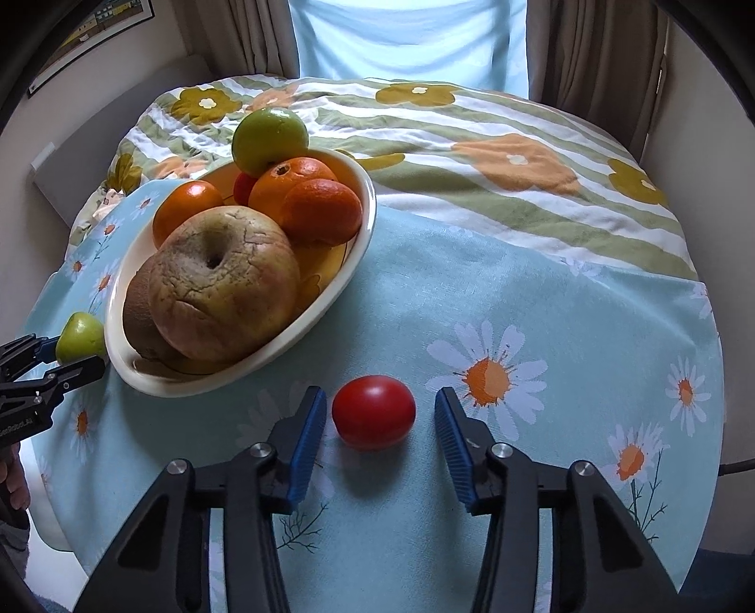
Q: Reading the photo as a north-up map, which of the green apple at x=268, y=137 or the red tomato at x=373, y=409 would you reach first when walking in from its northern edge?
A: The green apple
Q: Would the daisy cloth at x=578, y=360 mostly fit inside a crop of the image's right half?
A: Yes
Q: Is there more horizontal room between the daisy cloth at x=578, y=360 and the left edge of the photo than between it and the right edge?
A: Yes
